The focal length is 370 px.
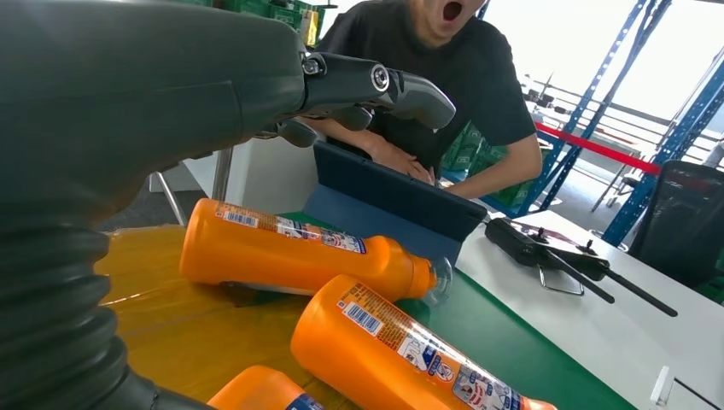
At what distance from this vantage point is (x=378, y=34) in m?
0.813

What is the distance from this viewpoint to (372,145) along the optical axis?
37.27 inches

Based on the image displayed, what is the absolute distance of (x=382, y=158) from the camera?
948 mm
